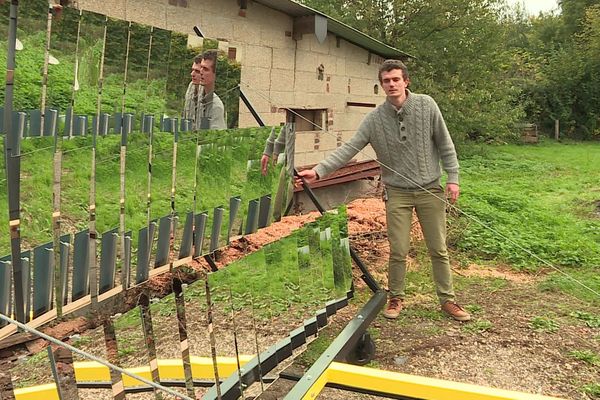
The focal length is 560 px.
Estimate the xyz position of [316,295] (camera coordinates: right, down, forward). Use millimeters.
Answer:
(81, 467, 2752)

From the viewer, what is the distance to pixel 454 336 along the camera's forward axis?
3.73m

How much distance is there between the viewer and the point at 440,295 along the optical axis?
13.0 feet

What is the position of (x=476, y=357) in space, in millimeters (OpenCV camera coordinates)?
(1077, 961, 3430)

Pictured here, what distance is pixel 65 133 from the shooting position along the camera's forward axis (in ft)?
4.60

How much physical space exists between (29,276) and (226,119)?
87 cm

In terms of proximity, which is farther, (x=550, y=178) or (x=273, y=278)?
(x=550, y=178)

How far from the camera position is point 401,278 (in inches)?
152

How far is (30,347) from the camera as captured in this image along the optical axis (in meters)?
1.32

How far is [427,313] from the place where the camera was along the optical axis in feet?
13.5

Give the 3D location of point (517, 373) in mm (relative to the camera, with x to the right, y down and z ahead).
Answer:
(1246, 994, 3221)

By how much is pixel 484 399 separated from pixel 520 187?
938 cm

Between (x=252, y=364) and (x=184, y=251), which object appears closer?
(x=184, y=251)

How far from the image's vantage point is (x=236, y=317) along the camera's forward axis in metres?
2.15

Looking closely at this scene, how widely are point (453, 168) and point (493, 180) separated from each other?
9.07 meters

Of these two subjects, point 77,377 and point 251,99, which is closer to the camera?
point 77,377

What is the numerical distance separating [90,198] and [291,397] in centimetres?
113

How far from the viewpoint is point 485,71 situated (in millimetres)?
15477

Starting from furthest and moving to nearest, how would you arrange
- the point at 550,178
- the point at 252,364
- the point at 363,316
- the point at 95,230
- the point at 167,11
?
the point at 550,178
the point at 167,11
the point at 363,316
the point at 252,364
the point at 95,230

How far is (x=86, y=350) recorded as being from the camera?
60.5 inches

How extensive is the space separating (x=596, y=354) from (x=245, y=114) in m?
3.25

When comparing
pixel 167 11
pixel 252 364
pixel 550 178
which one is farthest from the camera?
pixel 550 178

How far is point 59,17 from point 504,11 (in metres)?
16.8
